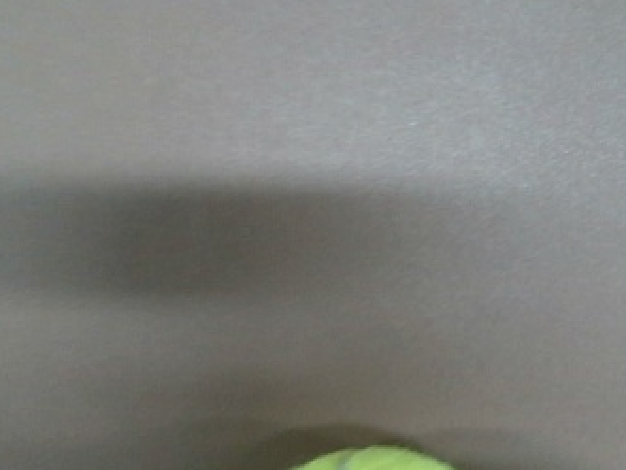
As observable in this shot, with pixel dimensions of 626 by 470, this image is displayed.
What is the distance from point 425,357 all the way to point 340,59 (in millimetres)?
83

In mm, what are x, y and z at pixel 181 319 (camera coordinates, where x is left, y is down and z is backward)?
(35, 23, -202)

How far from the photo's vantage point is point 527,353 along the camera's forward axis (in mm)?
197

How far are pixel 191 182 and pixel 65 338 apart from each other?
0.182 ft

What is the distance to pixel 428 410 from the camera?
0.200 m

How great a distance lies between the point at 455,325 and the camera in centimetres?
19.8

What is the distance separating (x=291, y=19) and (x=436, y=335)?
0.299 feet

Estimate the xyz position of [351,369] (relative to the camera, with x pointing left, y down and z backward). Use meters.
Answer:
(-0.011, 0.037, -0.200)

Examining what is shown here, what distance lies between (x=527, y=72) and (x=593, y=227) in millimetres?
45

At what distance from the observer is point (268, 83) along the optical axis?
0.197 meters

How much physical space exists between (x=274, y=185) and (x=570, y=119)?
8.1 cm

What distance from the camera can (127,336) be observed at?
203 millimetres

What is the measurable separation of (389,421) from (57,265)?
0.100m

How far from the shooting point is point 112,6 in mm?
198

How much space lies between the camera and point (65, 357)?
20.4 cm

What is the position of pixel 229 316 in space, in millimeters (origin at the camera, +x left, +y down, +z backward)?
(23, 22, -201)

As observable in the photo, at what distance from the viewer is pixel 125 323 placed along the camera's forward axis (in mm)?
203

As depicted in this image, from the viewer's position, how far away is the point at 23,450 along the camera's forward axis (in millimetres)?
206
